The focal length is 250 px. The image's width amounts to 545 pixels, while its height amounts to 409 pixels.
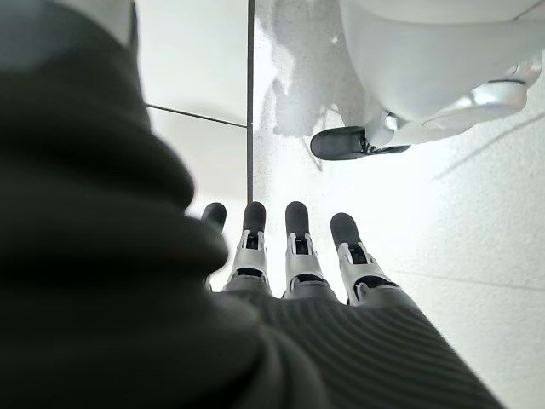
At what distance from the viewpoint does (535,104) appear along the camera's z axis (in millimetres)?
418

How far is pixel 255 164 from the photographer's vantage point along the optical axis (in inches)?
23.31

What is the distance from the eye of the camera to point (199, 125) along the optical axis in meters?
0.365

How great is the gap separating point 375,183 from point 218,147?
33.6cm

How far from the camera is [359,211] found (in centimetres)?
54.4

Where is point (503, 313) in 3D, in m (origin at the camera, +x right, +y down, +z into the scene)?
(0.486, 0.206, 0.472)

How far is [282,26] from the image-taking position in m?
0.527

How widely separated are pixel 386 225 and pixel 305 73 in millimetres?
362

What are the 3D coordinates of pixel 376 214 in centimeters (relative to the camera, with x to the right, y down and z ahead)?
(26.6, 1.7, 53.3)

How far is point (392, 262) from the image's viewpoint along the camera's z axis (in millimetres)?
535

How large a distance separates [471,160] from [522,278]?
24.1 centimetres

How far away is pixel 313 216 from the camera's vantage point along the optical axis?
57.8cm

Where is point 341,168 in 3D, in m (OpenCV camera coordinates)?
(0.194, -0.082, 0.542)

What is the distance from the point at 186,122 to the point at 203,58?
105mm

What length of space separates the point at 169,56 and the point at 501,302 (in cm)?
70.9

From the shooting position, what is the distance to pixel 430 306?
1.709 ft

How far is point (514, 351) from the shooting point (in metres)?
0.468

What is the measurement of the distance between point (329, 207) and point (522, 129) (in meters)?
0.357
